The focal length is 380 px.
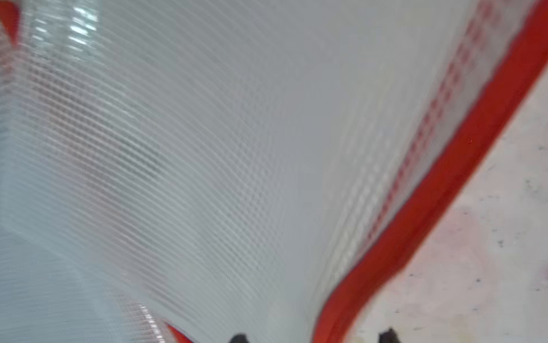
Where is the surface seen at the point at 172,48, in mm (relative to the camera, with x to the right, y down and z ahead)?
(-40, -47, 157)

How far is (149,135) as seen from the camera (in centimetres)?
17.8

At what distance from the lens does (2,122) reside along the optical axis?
19.0cm

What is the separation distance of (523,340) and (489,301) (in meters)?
0.032

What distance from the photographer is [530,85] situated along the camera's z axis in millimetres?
135

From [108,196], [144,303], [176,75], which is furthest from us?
[144,303]

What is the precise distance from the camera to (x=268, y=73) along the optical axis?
154 millimetres

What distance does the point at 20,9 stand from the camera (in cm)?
16.4

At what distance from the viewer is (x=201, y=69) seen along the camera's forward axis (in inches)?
6.26

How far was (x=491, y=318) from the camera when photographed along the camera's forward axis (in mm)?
192

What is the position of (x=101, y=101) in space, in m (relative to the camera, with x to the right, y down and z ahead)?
(-0.074, -0.030, 0.175)

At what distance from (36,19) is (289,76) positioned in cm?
10.6

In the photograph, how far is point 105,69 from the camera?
0.551ft

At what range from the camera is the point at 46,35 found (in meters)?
0.167

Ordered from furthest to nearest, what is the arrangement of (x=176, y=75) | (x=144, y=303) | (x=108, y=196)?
(x=144, y=303) → (x=108, y=196) → (x=176, y=75)

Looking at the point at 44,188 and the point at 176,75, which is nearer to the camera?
the point at 176,75

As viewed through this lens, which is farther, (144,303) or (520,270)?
(144,303)

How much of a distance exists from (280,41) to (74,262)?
0.531 ft

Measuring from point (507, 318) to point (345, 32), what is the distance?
0.160 meters

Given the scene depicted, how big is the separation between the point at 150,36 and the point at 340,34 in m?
0.076

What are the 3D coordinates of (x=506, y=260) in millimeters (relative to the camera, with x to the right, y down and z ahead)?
(111, 39, 174)

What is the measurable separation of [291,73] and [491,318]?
0.514 ft

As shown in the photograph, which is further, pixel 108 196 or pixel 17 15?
pixel 108 196
